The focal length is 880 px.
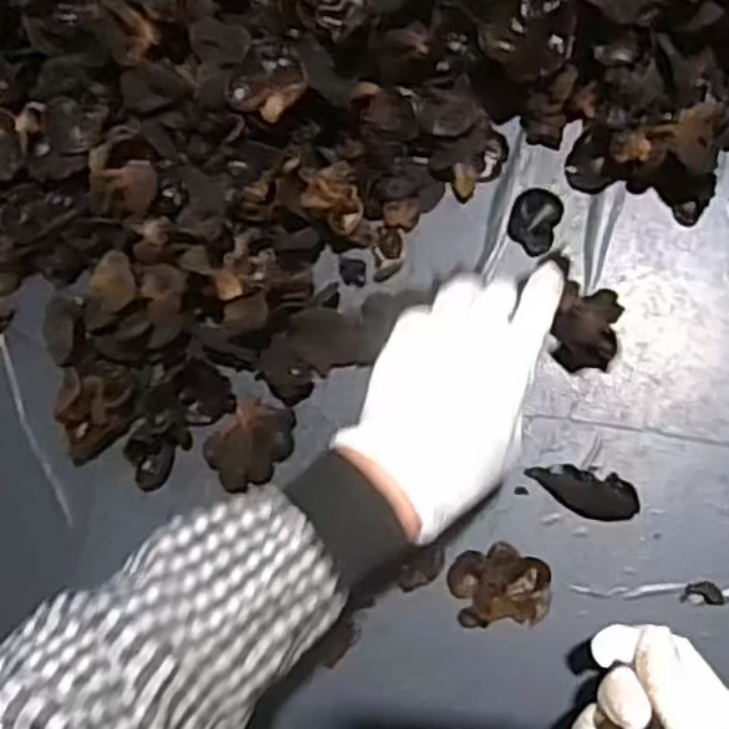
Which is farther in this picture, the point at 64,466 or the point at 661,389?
the point at 64,466

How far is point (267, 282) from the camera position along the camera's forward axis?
0.51 meters

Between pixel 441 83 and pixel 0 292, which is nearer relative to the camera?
pixel 441 83

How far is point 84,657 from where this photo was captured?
1.168ft

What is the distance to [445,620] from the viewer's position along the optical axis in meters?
0.50

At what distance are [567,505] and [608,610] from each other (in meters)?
0.06

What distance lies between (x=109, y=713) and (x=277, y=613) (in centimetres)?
7.3

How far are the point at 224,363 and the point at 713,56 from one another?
1.104ft

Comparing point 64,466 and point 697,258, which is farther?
point 64,466

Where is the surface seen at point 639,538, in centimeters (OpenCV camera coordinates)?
(15.7, 9.9, 48.5)

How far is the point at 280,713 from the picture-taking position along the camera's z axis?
1.668ft

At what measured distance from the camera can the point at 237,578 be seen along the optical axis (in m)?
0.37

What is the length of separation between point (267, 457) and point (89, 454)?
0.12 m

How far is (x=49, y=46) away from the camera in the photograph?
0.54 metres

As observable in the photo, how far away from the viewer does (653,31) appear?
48.9 cm

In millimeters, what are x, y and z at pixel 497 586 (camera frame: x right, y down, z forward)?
(74, 124, 479)

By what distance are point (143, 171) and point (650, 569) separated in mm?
371

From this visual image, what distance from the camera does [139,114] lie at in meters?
0.54

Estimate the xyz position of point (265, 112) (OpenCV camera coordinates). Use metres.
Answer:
(-0.054, -0.141, 0.503)

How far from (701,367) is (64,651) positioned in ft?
1.17

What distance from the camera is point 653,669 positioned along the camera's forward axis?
15.68 inches
